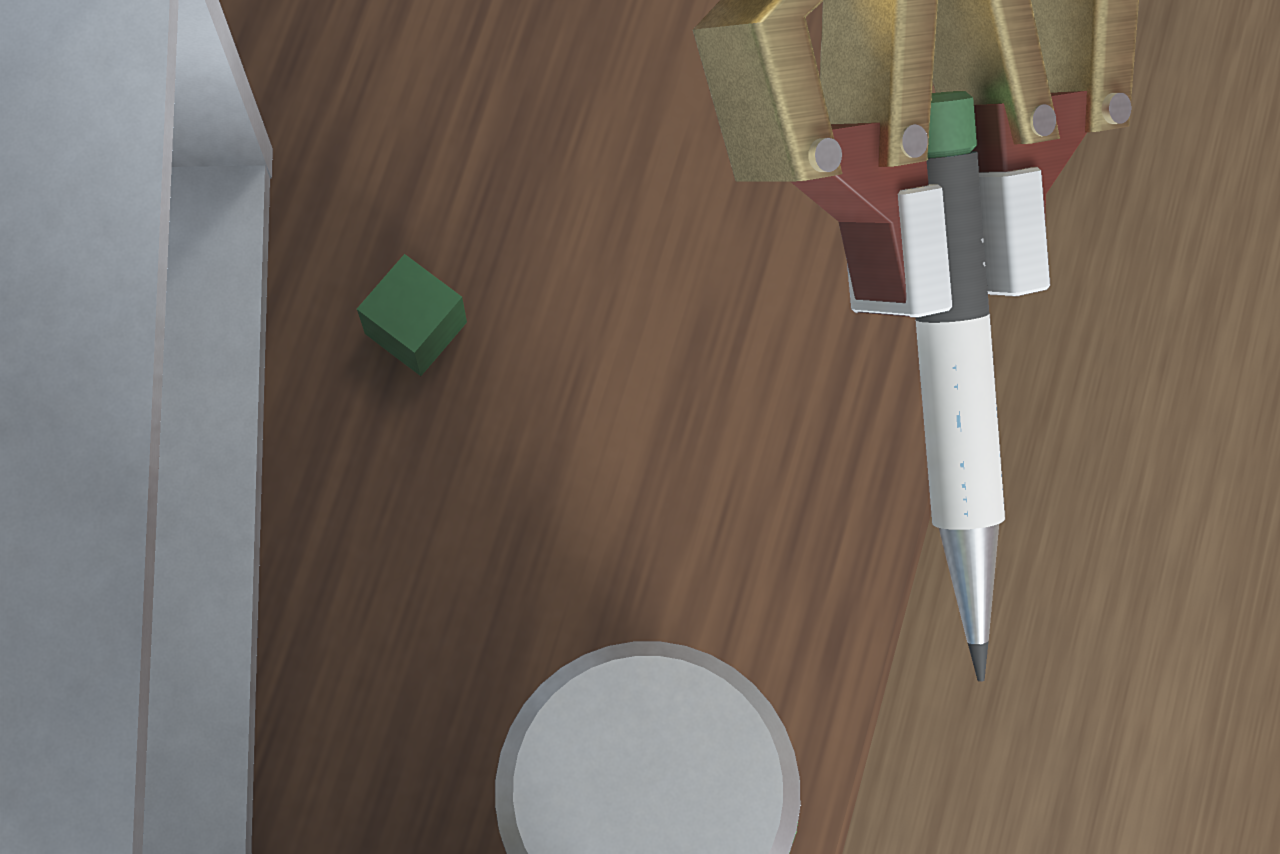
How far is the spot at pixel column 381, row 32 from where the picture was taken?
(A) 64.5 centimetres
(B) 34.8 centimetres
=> (A)
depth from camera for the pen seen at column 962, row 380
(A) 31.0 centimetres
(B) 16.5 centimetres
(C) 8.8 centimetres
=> (A)
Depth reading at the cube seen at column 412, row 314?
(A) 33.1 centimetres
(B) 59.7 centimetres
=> (B)
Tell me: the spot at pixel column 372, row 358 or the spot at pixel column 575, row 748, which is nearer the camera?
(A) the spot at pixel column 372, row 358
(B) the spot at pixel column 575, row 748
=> (B)
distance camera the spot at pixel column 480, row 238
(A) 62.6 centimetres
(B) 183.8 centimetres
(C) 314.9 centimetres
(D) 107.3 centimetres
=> (A)
